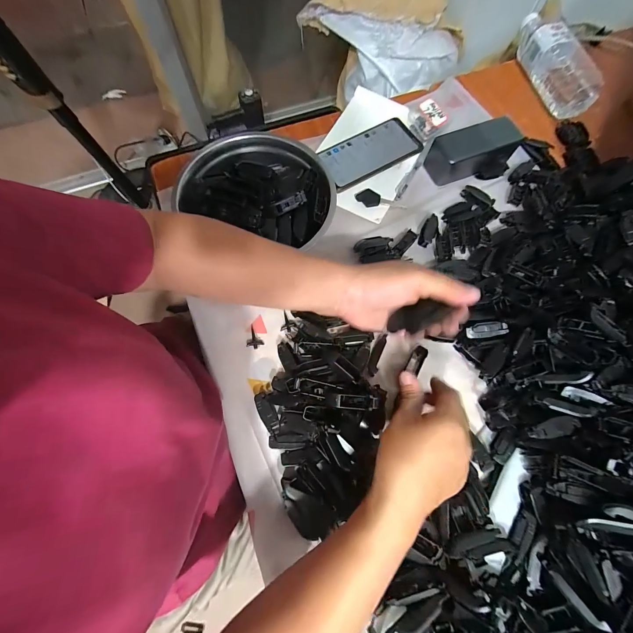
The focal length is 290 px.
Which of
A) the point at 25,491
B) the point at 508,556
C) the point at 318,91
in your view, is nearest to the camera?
the point at 25,491

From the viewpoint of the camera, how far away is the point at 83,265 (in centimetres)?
20.8

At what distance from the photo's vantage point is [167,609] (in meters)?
0.331

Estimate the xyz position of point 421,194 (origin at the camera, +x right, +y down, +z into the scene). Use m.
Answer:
(0.160, -0.187, 0.447)

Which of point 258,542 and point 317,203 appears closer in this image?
point 258,542

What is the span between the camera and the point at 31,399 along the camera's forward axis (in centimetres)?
15.6

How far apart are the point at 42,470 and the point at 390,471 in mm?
216

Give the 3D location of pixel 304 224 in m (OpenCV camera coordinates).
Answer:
(-0.015, -0.118, 0.376)

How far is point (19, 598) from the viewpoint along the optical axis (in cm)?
13.4

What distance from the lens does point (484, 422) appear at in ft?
1.152

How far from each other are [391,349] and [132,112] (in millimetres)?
1638

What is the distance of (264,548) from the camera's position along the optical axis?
295 mm

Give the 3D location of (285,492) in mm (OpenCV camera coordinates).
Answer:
(-34, 189, 314)

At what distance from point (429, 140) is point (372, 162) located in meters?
0.104

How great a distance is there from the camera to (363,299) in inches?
10.30

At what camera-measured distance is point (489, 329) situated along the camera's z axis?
34.8 cm

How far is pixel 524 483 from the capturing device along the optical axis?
12.20 inches

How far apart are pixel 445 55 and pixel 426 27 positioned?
0.096 metres

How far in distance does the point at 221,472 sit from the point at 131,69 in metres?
1.645

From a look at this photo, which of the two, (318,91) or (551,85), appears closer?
(551,85)

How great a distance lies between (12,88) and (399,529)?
2062mm

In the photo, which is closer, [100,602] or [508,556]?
[100,602]

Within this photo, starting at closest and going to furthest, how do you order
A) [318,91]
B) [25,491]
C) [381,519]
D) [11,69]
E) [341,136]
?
1. [25,491]
2. [381,519]
3. [341,136]
4. [11,69]
5. [318,91]
